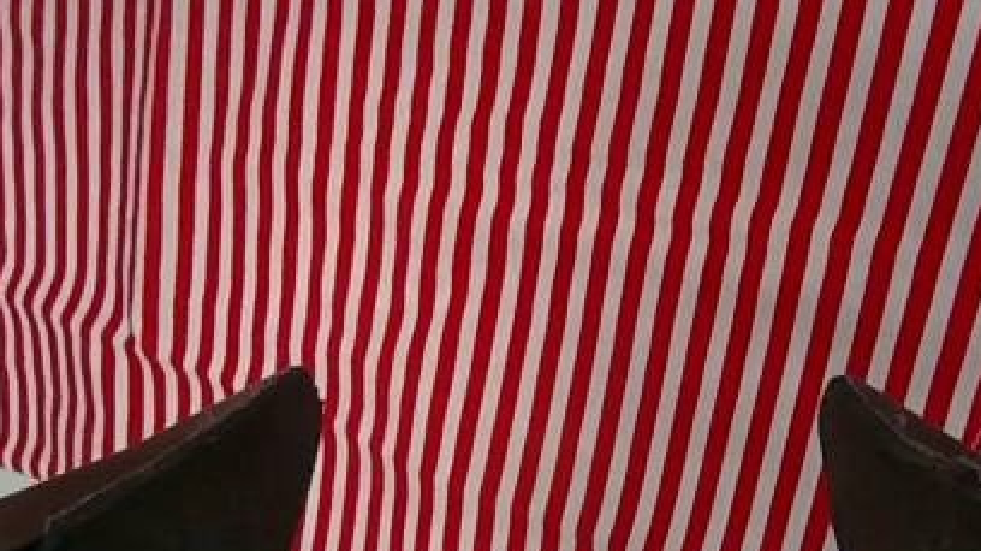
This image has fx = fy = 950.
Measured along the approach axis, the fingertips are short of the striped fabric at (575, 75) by 0.10 metres.
